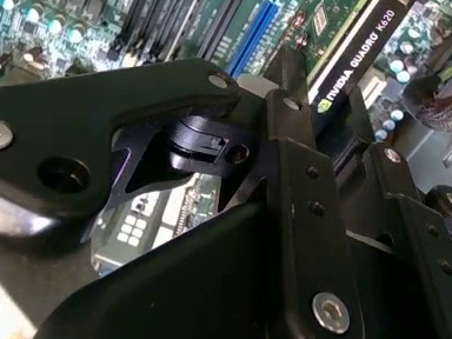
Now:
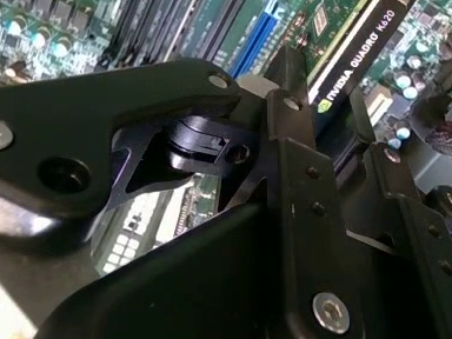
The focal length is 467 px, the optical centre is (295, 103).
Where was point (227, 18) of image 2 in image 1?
[232, 6]
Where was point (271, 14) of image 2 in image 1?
[273, 2]
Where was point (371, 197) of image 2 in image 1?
on the gripper
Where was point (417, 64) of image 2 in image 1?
[409, 49]
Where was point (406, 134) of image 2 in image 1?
[400, 116]
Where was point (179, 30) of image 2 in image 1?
[187, 16]
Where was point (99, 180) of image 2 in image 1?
on the gripper
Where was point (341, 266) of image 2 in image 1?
on the gripper
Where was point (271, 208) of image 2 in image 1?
on the gripper
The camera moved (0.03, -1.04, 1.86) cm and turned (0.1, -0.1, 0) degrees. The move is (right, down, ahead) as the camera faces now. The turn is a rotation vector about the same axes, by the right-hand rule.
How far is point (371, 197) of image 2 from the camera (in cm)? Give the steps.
Match in image 1: it moves with the camera, so can't triangulate
Depth ≈ 11.1 cm
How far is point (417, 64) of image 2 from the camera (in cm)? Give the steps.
Match in image 1: (409, 49)
Lens distortion: small
Corrected for the turn = (409, 49) rotated by (-0.1, 0.1, 0) degrees = (410, 50)
Disparity in y = 50 - 64 = -14 px
Pixels from centre = 50 - 103 = -53 px
Depth = (focal length × move down - pixels from centre × move ahead) / disparity = (467 × (-1.04) - (-53) × 1.86) / (-14) = (-485.68 - (-98.58)) / (-14) = -387.1 / (-14) = 27.7 cm
